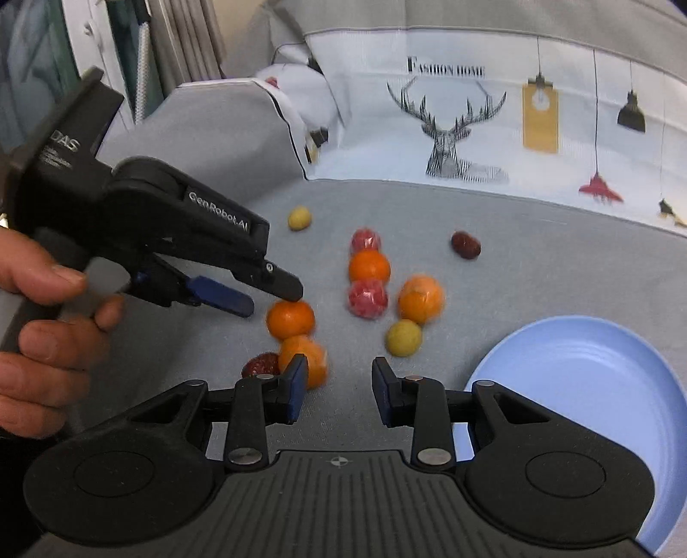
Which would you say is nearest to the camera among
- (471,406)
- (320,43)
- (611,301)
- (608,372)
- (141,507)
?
(141,507)

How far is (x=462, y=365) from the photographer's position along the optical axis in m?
0.223

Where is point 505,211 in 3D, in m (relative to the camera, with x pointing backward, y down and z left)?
(-0.345, -0.092, -0.198)

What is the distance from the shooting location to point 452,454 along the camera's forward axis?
0.187 feet

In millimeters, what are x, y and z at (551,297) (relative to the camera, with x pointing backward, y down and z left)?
(-247, 9, -192)

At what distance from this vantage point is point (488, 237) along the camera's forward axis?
319 mm

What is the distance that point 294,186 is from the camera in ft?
1.468

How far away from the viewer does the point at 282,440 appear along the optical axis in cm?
20.5

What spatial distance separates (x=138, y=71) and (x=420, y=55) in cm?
56.7

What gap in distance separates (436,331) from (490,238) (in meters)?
0.138

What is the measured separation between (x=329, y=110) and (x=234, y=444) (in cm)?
52.2

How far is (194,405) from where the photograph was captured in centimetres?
7.4

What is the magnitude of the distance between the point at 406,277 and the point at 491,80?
1.204 feet

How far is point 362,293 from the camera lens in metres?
0.260

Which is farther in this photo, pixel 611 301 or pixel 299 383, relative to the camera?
pixel 611 301

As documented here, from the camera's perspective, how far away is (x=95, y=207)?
0.109 meters

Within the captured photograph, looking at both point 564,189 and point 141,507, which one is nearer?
point 141,507
